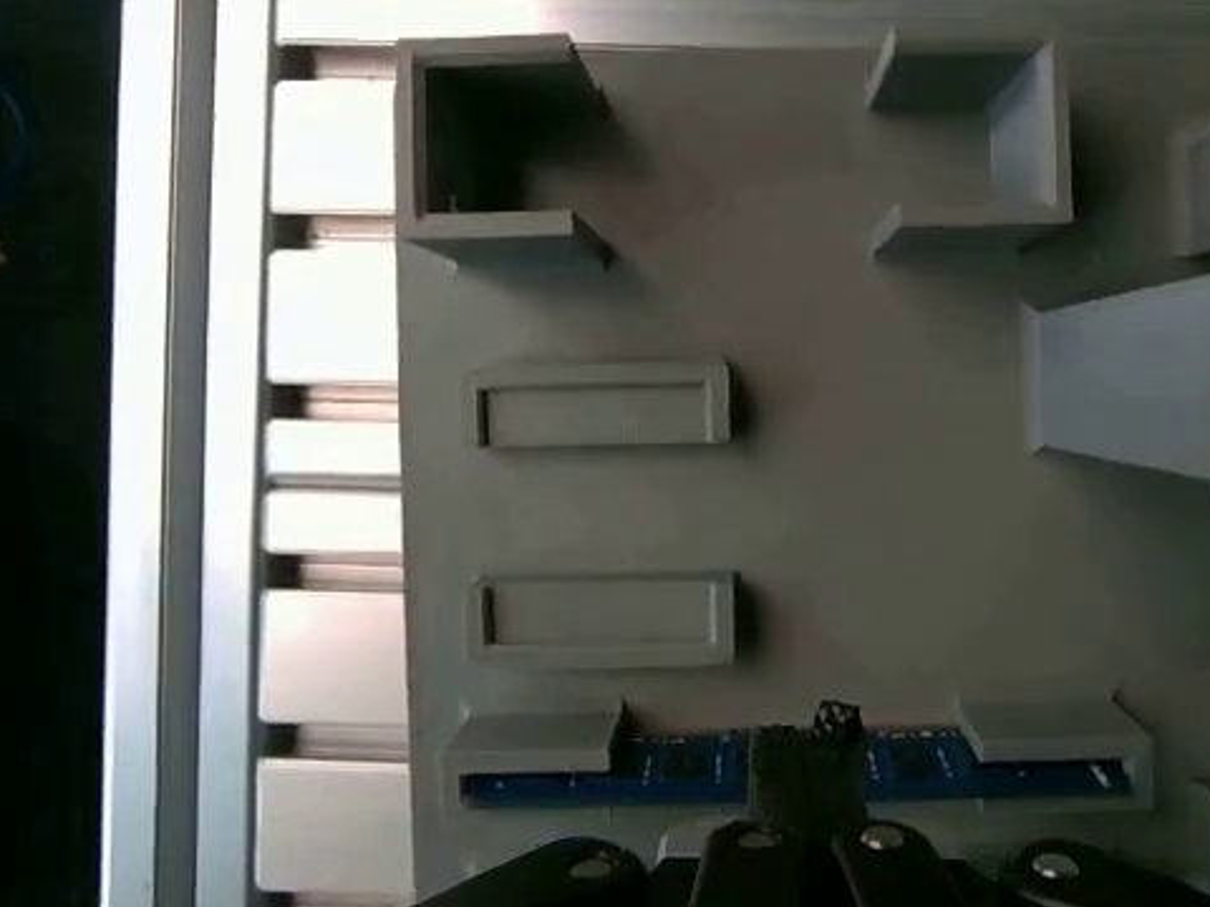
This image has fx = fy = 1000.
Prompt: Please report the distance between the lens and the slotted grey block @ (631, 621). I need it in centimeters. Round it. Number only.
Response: 22

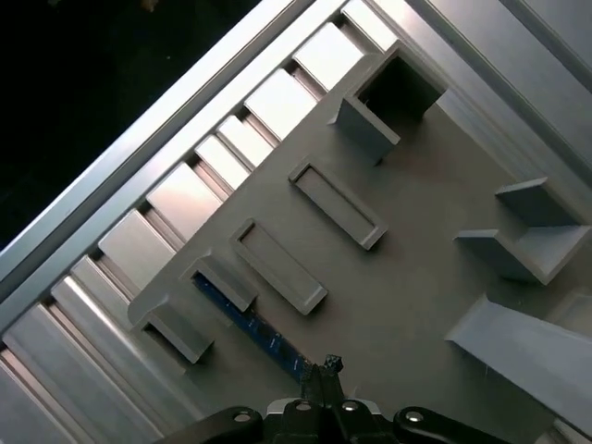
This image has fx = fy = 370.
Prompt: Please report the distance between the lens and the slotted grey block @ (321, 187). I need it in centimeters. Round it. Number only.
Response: 20

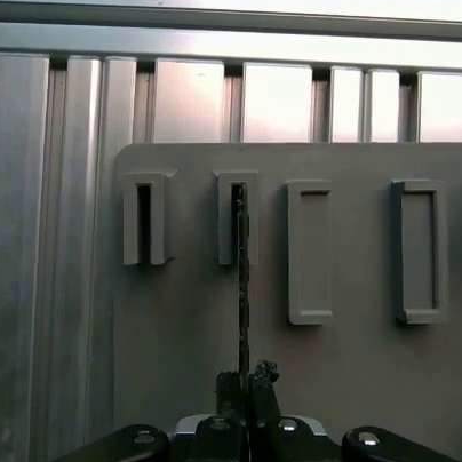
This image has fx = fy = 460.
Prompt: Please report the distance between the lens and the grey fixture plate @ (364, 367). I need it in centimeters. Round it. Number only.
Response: 19

